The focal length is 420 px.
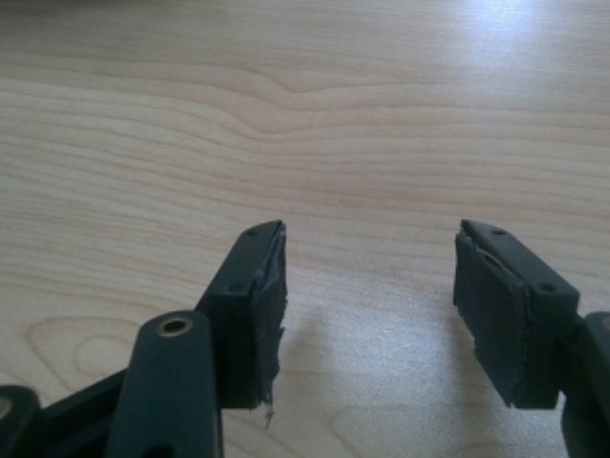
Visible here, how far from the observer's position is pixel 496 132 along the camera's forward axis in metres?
0.15

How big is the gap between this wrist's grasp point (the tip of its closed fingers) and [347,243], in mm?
21

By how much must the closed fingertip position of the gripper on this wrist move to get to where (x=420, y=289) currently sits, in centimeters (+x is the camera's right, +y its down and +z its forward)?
(1.6, 0.9, 0.8)

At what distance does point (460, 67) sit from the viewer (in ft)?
0.55

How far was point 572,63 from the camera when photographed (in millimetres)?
158

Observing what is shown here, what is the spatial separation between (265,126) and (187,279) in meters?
0.07

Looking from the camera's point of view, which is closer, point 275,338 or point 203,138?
point 275,338

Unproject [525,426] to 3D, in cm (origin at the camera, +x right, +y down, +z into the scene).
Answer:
(5.3, 4.8, 9.5)

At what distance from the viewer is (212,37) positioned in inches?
8.29

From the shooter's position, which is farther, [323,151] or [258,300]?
[323,151]

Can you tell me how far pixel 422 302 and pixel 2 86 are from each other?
0.750 ft

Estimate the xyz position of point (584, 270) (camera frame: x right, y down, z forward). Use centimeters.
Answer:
(8.1, 1.2, 11.3)

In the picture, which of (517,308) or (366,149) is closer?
(517,308)

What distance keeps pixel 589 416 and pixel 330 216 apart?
0.09 meters

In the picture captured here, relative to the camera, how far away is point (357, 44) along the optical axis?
0.19 metres

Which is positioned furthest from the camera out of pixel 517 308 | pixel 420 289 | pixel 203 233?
pixel 203 233

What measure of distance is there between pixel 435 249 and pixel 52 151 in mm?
162

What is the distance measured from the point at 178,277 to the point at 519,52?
161 mm

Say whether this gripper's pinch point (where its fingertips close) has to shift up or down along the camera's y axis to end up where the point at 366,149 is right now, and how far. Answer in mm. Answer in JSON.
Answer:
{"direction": "up", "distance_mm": 38}

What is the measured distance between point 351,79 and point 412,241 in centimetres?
8.3

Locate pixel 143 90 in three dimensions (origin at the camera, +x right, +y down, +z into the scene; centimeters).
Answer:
(-7.3, -6.3, 19.5)

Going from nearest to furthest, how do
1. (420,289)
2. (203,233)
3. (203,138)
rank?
(420,289)
(203,233)
(203,138)

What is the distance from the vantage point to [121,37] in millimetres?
225

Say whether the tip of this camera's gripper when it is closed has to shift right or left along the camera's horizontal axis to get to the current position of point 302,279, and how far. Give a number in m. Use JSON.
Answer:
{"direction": "left", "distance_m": 0.018}

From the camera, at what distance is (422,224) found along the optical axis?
13.1cm

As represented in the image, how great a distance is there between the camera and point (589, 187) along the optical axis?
0.416 ft

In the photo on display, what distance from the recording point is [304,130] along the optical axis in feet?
0.54
